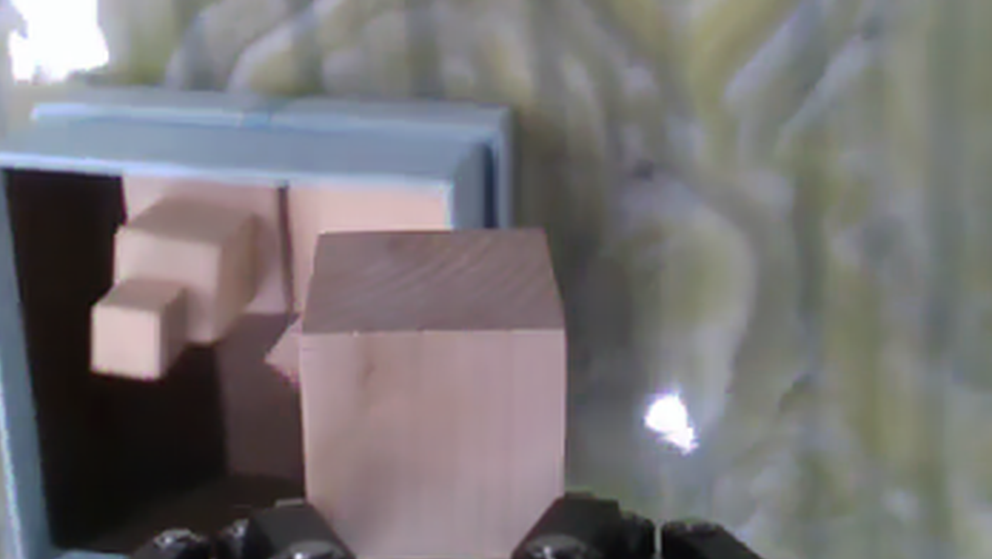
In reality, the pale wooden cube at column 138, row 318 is 2.4cm wide.
